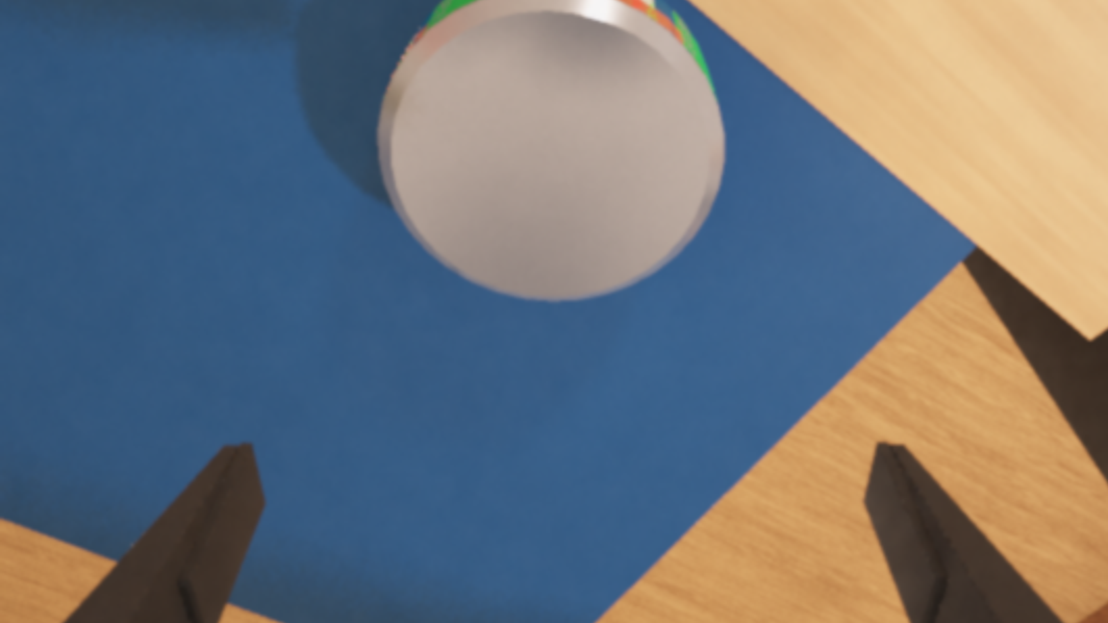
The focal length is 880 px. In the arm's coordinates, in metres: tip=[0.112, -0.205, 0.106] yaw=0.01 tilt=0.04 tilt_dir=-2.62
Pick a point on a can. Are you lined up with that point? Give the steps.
Can: pixel (552, 132)
Where the gripper would land: (579, 172)
Offset right in the image: about -0.007 m
Offset up in the image: about 0.010 m
Image right, in the arm's axes = (cos(yaw), sin(yaw)) = (cos(0.01), sin(0.01)) = (1.000, 0.010)
Image up, in the arm's axes = (-sin(yaw), cos(yaw)) = (-0.010, 1.000)
Move = offset right * image right + offset up * image up = -0.007 * (1.000, 0.010) + 0.010 * (-0.010, 1.000) = (-0.007, 0.010) m
Goal = tip + move = (0.112, -0.205) + (-0.007, 0.010) = (0.105, -0.195) m
Length of the move = sqrt((-0.007)^2 + 0.010^2) = 0.012 m
Lined up (within 0.02 m)? 0.012 < 0.02, so yes
